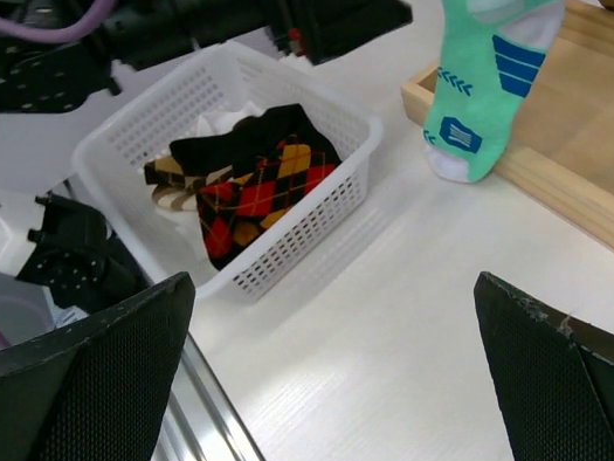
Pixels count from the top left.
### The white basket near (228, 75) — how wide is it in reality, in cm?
26.6 centimetres

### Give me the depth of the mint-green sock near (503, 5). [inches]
14.1 inches

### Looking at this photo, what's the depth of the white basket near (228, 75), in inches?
25.4 inches

